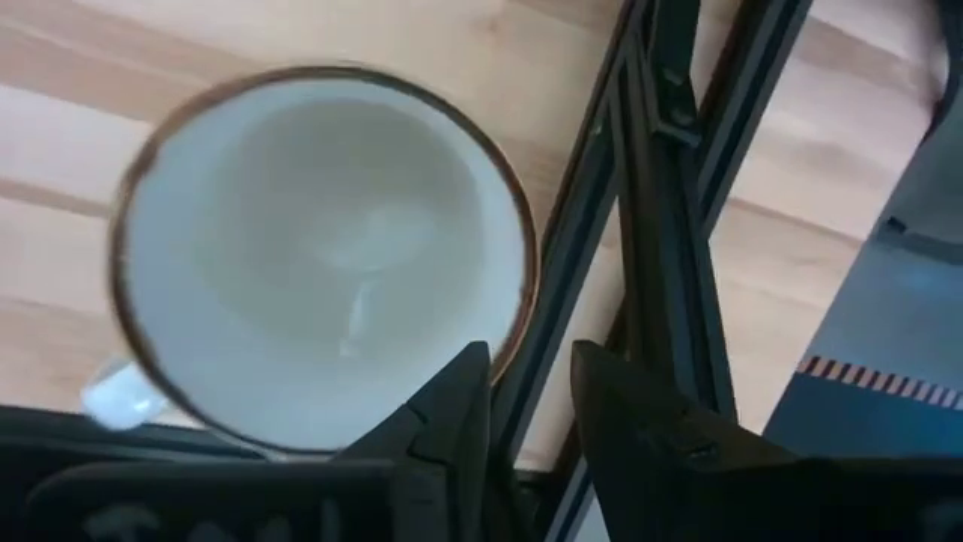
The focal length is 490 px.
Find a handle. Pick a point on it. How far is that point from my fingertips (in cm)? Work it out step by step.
Where the fingertips would meet: pixel (530, 356), depth: about 10.9 cm
Handle: pixel (122, 395), depth: about 12.1 cm
Ahead = object depth - fingertip depth = 12.1 - 10.9 = 1.2 cm
Right of the fingertips: about -10.1 cm
Down from the fingertips: about 1.2 cm
Distance = sqrt(ahead^2 + right^2 + down^2) = sqrt(1.2^2 + (-10.1)^2 + 1.2^2) = 10.2 cm
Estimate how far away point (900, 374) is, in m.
1.487
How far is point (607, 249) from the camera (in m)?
0.245
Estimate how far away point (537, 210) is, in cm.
23.7
